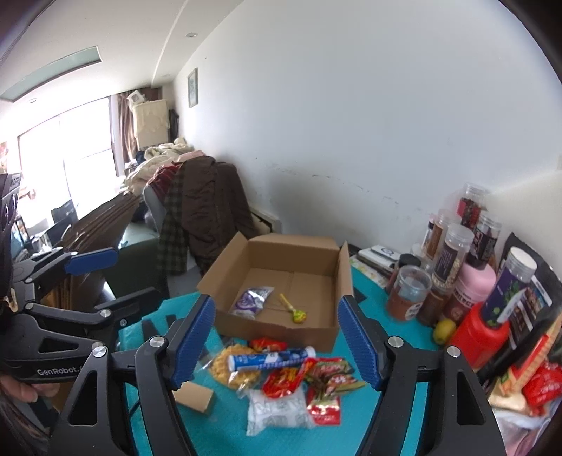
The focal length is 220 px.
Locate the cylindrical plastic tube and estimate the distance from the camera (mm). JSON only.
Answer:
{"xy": [269, 361], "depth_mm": 300}

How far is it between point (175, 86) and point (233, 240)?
9.462 feet

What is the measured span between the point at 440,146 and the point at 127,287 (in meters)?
1.43

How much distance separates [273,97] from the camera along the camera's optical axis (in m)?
0.81

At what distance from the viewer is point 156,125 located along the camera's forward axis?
2.26 metres

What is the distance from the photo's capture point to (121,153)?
8.196 feet

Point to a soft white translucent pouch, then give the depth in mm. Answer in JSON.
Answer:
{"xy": [277, 410], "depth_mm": 231}

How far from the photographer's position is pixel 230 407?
10.49 inches

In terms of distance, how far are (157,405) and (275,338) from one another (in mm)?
334

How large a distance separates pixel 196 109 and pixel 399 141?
1.85 m

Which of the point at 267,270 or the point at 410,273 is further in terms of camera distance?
the point at 267,270

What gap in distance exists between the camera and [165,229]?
810mm

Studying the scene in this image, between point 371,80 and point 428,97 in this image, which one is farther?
point 371,80

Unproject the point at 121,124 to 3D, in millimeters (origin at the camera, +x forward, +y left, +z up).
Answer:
(2241, 2309, 1706)

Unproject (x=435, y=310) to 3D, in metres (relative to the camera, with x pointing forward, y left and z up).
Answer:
(0.359, -0.341, -0.153)

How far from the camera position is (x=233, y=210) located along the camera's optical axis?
100.8 centimetres

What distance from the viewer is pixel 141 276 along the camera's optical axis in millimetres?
974

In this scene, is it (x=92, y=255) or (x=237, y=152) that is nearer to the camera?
(x=92, y=255)

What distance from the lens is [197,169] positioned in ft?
2.84
